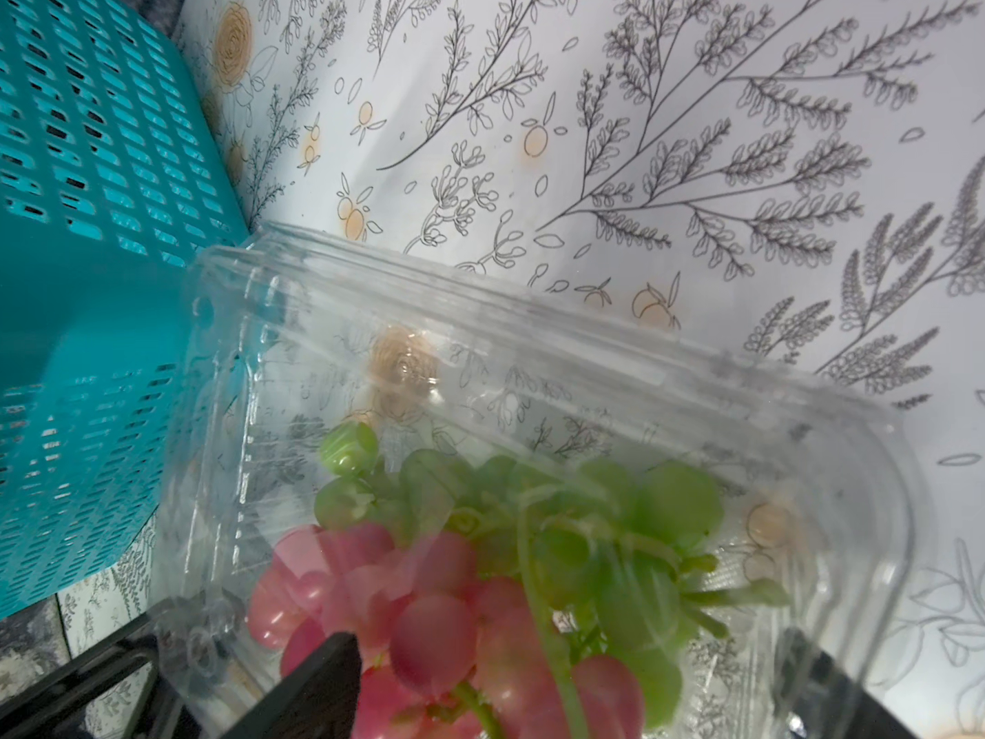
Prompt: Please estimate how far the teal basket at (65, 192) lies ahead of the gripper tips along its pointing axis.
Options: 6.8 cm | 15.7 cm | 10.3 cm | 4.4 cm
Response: 10.3 cm

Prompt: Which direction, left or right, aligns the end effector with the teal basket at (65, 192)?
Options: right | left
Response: left

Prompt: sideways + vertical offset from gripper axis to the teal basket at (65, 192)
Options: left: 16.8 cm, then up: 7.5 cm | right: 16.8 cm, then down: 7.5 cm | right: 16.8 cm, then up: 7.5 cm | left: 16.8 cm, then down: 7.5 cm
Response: left: 16.8 cm, then up: 7.5 cm

